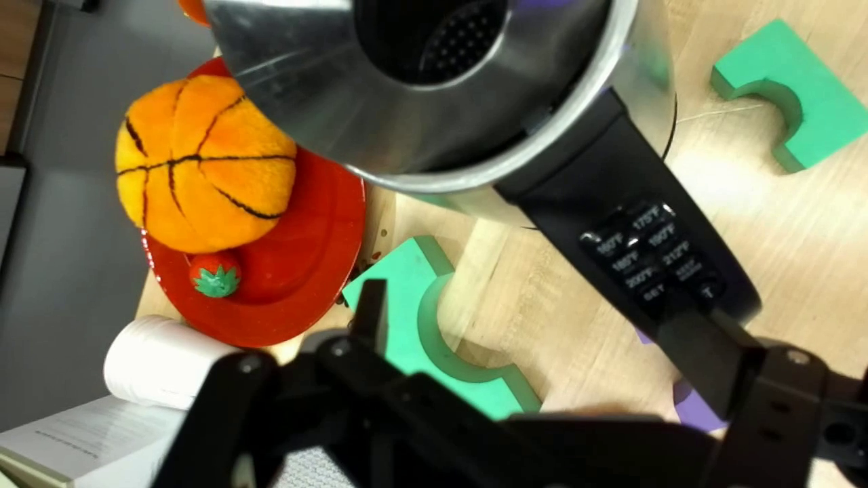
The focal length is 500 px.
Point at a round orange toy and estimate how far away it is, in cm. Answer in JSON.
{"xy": [206, 156], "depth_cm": 35.4}
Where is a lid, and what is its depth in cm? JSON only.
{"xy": [405, 85], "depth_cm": 13.9}
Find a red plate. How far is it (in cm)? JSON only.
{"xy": [296, 263], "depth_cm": 43.5}
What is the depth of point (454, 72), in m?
0.138
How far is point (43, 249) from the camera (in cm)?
213.6
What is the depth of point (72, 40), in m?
2.003
